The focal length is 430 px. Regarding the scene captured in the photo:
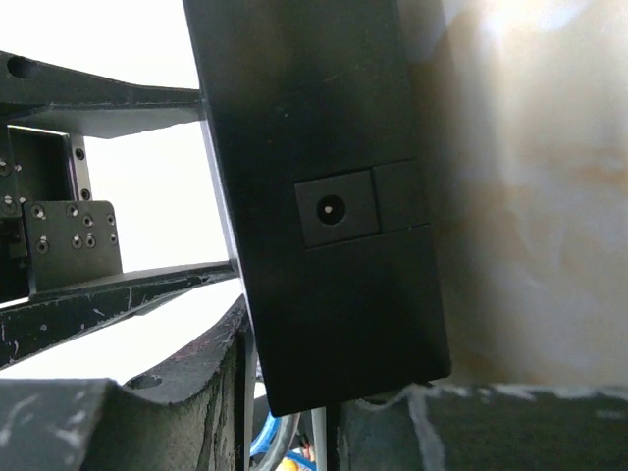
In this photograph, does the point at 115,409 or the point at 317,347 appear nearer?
the point at 115,409

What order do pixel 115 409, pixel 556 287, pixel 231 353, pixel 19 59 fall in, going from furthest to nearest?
pixel 19 59 → pixel 231 353 → pixel 556 287 → pixel 115 409

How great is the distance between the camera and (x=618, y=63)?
0.040 meters

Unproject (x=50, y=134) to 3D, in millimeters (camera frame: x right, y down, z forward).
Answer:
(-126, -48, 195)

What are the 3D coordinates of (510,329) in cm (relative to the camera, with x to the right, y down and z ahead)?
(3.2, 1.5, 6.9)

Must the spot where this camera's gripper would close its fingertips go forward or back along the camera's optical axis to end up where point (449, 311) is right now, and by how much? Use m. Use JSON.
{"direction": "back", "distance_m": 0.062}

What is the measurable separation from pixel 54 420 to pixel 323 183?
0.044 meters

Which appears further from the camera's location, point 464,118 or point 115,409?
point 464,118

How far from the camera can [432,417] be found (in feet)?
0.116

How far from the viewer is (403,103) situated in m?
0.063

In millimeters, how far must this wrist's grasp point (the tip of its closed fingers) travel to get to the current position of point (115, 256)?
108

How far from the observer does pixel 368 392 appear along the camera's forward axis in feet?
0.224

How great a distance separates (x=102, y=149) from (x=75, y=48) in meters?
0.125

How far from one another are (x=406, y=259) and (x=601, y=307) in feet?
0.083

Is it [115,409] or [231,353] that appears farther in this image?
[231,353]

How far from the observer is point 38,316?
0.144 meters

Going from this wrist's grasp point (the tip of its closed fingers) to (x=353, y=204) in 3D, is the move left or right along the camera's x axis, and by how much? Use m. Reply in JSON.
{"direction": "right", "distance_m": 0.017}

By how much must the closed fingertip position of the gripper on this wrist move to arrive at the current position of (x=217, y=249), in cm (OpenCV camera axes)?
(-14.4, 0.1, 52.4)

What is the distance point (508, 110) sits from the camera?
2.15 inches

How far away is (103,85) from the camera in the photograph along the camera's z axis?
0.518ft

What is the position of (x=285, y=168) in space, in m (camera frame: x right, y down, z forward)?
(-0.004, -0.010, 0.062)

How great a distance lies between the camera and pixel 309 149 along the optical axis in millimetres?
62

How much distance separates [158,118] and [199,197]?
46.0cm

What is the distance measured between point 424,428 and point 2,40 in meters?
0.604

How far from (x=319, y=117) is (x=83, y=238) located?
17.0 cm

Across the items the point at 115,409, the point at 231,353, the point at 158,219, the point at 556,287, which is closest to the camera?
the point at 115,409

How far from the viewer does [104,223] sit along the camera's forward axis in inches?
8.07
